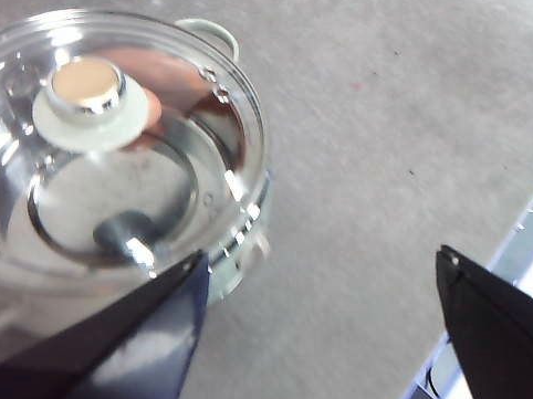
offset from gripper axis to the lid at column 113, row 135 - Left 133 millimetres, down 24 millimetres.
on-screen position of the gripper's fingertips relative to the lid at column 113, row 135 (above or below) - Below.
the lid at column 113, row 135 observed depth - 322 millimetres.
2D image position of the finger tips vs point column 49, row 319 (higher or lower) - Higher.
